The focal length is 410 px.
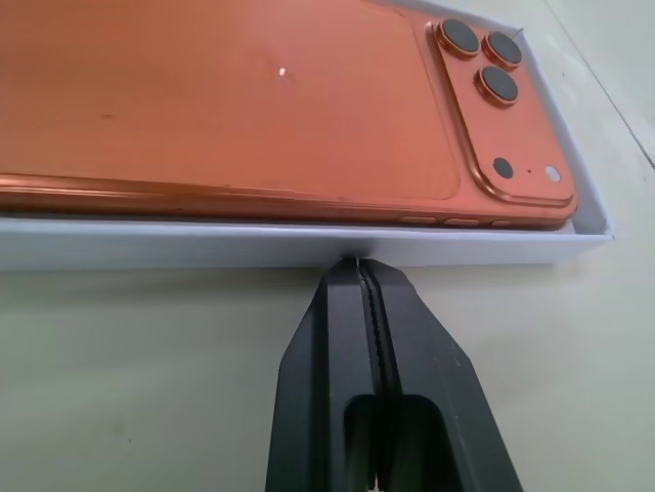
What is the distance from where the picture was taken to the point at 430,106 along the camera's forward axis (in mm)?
120

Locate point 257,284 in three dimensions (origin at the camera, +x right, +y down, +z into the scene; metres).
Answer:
(-0.015, 0.009, 0.096)

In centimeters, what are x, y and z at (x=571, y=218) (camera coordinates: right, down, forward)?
(8.1, -0.9, 13.1)

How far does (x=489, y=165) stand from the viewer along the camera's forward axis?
113 mm

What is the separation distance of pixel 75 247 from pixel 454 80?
0.113 m

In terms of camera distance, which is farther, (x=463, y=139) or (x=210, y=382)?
(x=463, y=139)

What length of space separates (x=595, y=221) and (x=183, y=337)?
0.427ft

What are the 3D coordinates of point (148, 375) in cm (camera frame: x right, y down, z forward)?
(-3.5, 2.6, 8.0)

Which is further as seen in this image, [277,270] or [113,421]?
[277,270]

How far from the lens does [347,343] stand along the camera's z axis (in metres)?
0.064

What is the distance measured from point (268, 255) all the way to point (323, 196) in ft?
0.060

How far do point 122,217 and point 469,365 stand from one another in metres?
0.068

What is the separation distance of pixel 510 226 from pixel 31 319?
0.118 m

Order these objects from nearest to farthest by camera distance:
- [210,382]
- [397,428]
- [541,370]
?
[397,428] < [210,382] < [541,370]

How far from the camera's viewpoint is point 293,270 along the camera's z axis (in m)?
0.101

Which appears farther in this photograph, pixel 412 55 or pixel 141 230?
pixel 412 55

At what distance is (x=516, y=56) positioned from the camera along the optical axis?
14.4 cm

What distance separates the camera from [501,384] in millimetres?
102

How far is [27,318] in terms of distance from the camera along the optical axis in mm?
76

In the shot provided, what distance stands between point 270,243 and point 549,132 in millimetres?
105

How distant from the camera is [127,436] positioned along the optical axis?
0.077 m

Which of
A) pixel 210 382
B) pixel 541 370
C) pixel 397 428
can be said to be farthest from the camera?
pixel 541 370

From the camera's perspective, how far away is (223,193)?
0.080 metres
